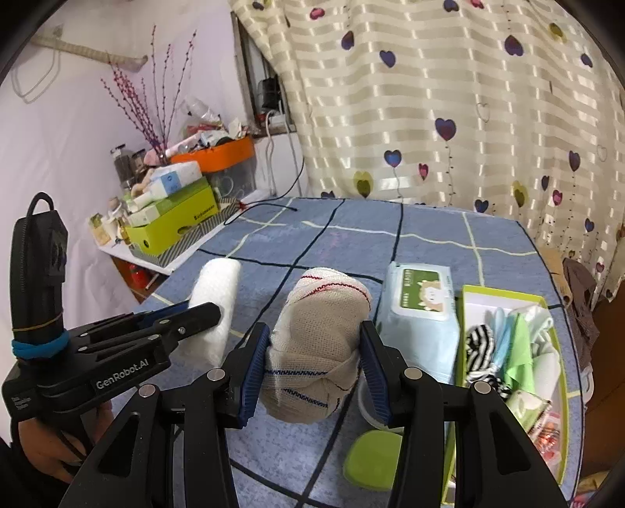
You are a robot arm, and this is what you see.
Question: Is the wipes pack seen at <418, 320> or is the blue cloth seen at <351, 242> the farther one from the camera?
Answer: The blue cloth

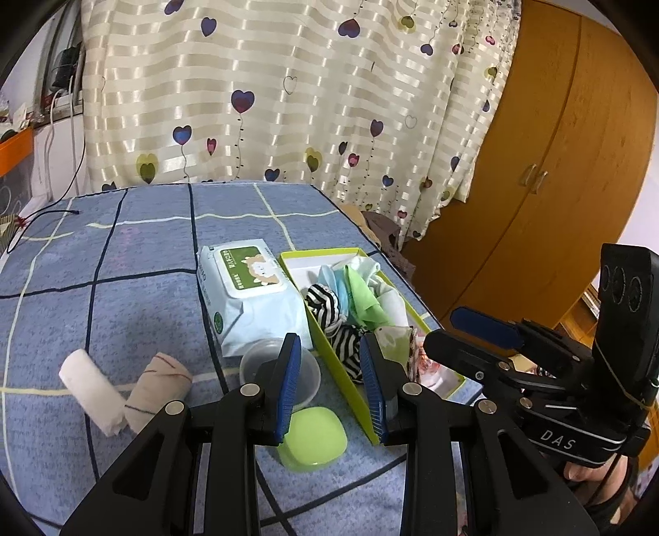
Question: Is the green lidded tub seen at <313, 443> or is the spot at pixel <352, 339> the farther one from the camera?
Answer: The spot at pixel <352, 339>

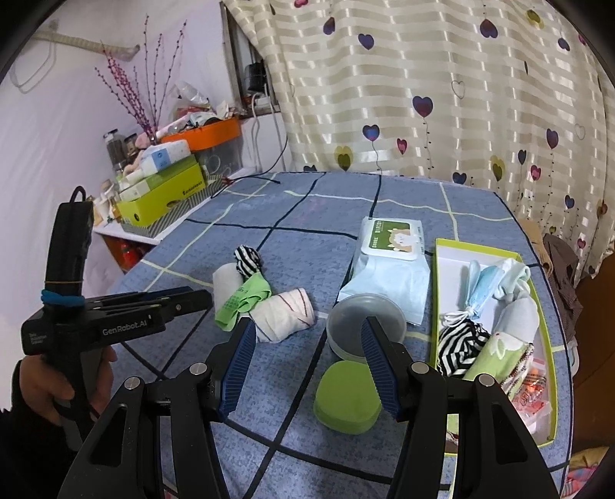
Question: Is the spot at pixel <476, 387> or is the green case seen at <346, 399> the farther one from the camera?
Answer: The green case seen at <346, 399>

